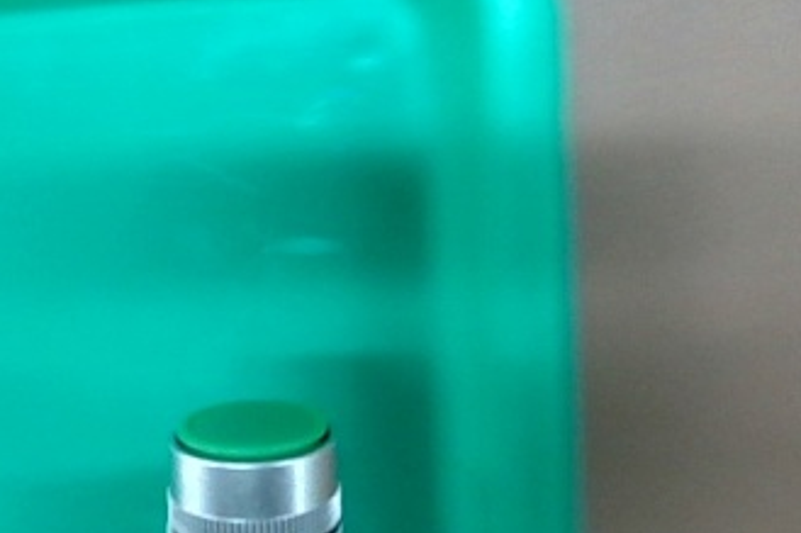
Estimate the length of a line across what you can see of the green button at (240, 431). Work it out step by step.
True size ≈ 2.3 cm
Edges: (178, 431), (327, 431)
Size in the image = 327 − 178 = 149 px
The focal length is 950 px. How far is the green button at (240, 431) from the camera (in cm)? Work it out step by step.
Depth = focal length × true size / size in the image = 950 × 2.3 / 149 = 14.7 cm
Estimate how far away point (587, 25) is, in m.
0.202
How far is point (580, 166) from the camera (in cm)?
20.8
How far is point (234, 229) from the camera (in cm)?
21.3
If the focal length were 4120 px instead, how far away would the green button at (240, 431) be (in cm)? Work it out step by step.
Depth = focal length × true size / size in the image = 4120 × 2.3 / 149 = 63.6 cm
